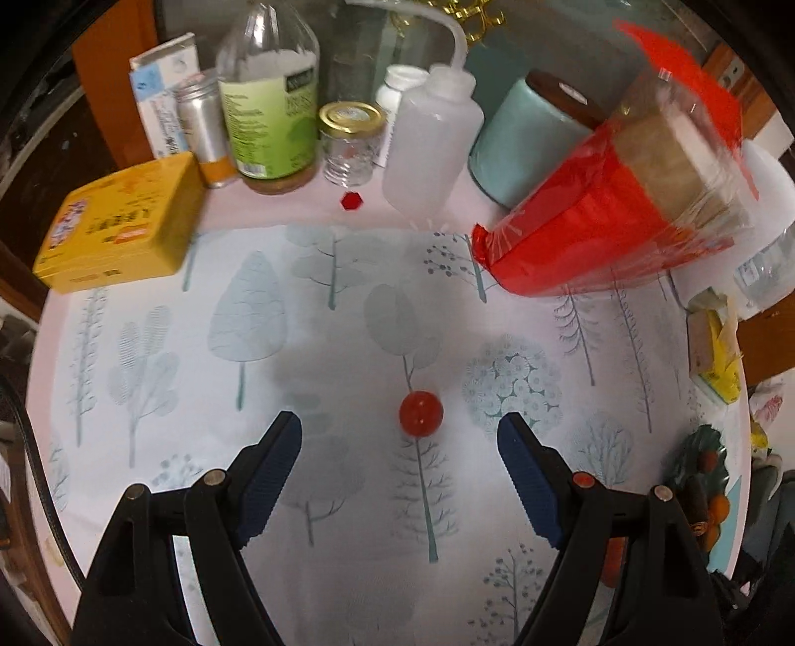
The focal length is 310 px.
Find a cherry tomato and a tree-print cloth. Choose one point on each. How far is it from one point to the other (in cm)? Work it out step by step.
Cherry tomato: at (421, 409), depth ≈ 17.4 cm
Tree-print cloth: at (393, 539), depth ≈ 16.4 cm
Gap across the image ≈ 8.8 cm
Depth gap = 17.4 - 16.4 = 1.0 cm
Distance = sqrt(gap across the image^2 + depth gap^2) = sqrt(8.8^2 + 1.0^2) = 8.9 cm
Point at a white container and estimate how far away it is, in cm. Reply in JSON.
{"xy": [440, 120], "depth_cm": 16.4}
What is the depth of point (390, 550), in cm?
16.1
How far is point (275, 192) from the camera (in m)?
0.23
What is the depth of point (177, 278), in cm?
19.4
